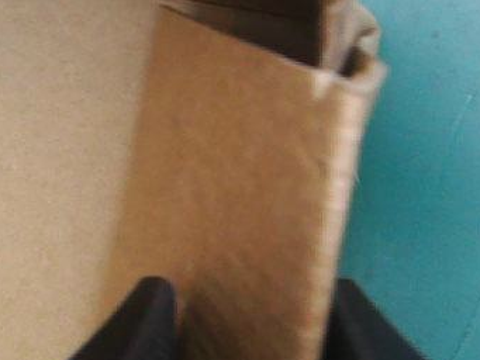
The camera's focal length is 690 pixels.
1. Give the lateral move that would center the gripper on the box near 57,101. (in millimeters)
left by 54 millimeters
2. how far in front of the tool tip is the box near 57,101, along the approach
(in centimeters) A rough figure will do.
9 centimeters
